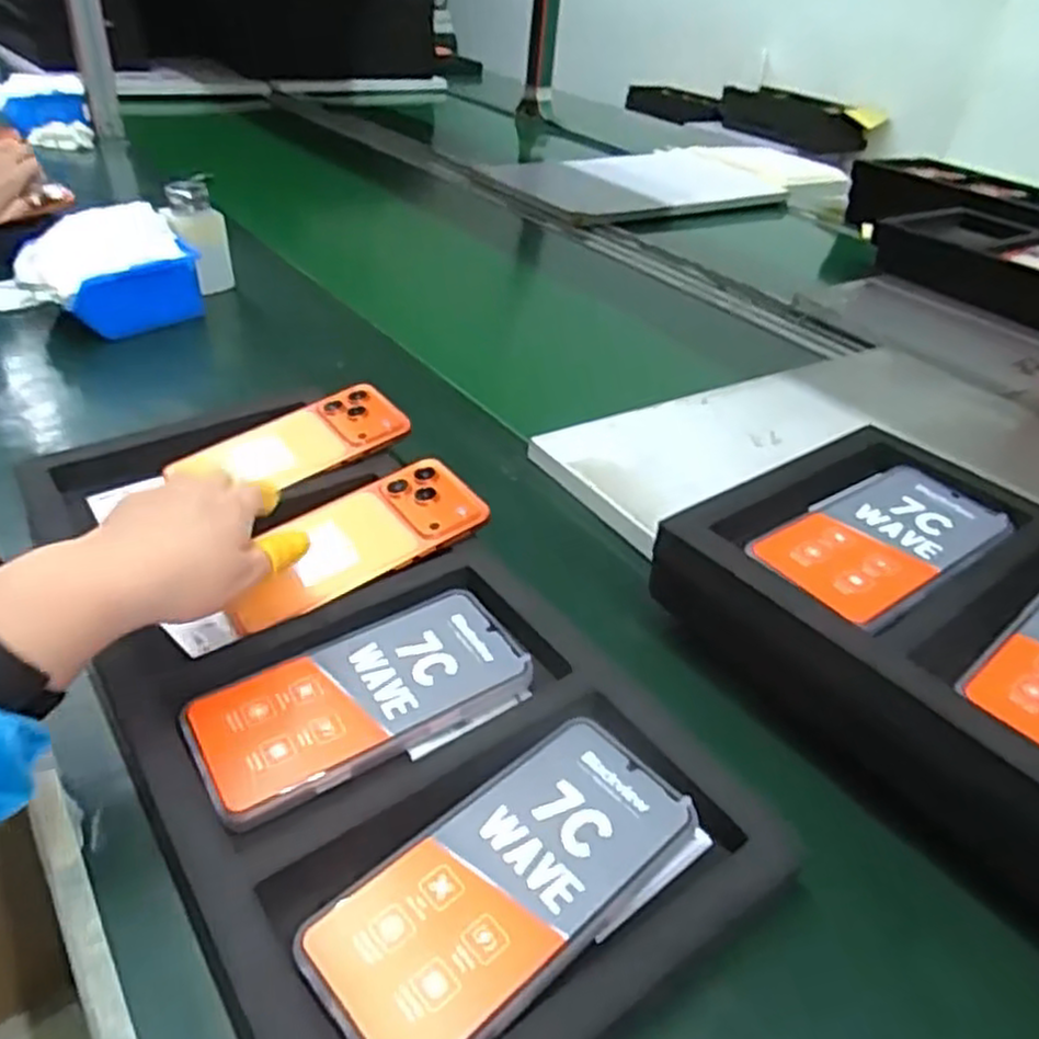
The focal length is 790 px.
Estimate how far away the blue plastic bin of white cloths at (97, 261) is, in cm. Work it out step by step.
Edge pixels: (12, 270), (196, 270)
True size across the view ≈ 17.5 cm
Apparent size = 196 - 12 = 184 px
Depth = focal length * true size / apparent size = 790 * 17.5 / 184 = 75.1 cm
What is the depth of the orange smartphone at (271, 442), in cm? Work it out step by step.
Edge pixels: (167, 478), (376, 387)
True size across the view ≈ 16.2 cm
Apparent size = sqrt((376 - 167)^2 + (478 - 387)^2) = 228 px
Depth = focal length * true size / apparent size = 790 * 16.2 / 228 = 56.1 cm
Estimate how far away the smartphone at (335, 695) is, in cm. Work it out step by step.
Edge pixels: (201, 777), (517, 642)
True size across the view ≈ 17.5 cm
Apparent size = sqrt((517 - 201)^2 + (777 - 642)^2) = 344 px
Depth = focal length * true size / apparent size = 790 * 17.5 / 344 = 40.2 cm
